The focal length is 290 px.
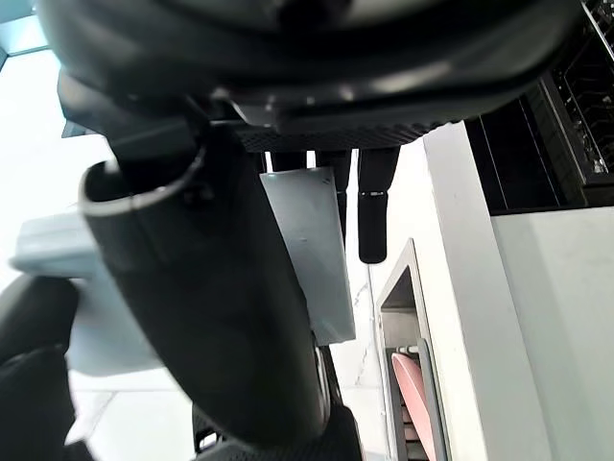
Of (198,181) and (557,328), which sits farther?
(557,328)

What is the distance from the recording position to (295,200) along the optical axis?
9.7 cm

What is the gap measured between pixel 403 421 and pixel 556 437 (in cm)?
39.9

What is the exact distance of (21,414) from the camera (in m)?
0.070

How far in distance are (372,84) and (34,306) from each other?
0.097 meters

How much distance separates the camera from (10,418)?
6.8cm

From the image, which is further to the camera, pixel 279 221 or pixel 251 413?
pixel 279 221

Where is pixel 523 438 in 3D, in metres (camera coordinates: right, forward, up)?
(0.122, 0.165, -0.117)

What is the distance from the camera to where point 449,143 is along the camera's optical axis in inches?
9.18

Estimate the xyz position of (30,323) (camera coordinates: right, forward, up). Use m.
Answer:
(-0.072, 0.072, -0.022)

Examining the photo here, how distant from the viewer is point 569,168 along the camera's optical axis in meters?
0.255

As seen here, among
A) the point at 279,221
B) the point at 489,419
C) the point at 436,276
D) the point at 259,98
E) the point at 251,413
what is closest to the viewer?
the point at 259,98

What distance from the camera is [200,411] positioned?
0.218 feet

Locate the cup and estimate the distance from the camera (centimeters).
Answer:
(311,250), 9.1 centimeters

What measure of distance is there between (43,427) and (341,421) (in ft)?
0.254

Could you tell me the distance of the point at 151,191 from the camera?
1.88 inches

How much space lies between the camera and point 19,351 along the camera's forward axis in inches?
2.70
